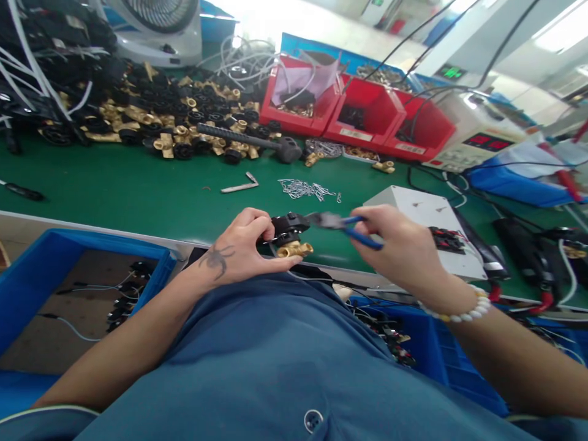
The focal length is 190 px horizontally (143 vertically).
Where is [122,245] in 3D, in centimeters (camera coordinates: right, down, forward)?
(-62.0, 12.1, 59.4)

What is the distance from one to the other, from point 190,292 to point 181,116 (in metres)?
0.446

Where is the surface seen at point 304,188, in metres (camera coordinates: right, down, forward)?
(0.018, -0.085, 0.410)

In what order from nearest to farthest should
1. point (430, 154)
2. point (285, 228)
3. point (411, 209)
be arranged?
point (285, 228), point (411, 209), point (430, 154)

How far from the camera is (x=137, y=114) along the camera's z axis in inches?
11.29

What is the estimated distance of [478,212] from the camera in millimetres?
581

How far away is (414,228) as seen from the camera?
0.674 feet

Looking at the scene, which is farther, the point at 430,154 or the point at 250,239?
the point at 430,154

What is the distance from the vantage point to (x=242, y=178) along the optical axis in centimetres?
36.9

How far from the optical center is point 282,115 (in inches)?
17.76

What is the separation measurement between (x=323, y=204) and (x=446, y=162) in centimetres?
44.1

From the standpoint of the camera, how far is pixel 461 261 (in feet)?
1.081

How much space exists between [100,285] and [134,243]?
1.108 feet

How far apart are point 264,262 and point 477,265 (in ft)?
1.062

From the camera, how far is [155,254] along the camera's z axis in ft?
2.162

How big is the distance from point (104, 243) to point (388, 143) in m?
0.970

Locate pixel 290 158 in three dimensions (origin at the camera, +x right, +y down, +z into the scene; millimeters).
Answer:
(-11, -171, 420)

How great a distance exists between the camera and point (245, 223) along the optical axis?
0.224 m

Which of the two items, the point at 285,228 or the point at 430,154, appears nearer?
the point at 285,228

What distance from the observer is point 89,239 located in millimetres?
567

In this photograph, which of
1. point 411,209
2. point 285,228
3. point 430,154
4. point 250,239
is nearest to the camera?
point 250,239

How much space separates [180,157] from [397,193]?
0.398m
